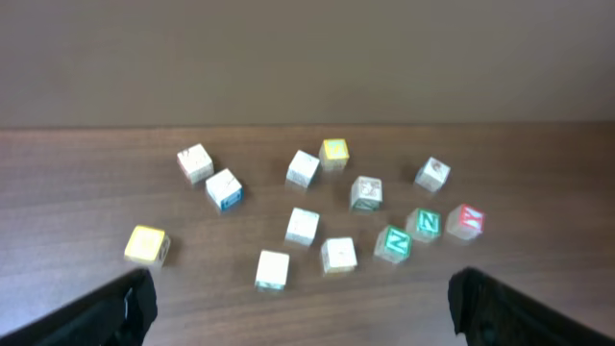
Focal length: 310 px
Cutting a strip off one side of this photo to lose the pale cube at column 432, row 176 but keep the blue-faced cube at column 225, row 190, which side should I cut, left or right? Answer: right
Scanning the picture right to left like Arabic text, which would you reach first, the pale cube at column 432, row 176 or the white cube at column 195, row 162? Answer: the pale cube
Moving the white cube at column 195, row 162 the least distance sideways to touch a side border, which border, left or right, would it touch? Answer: left
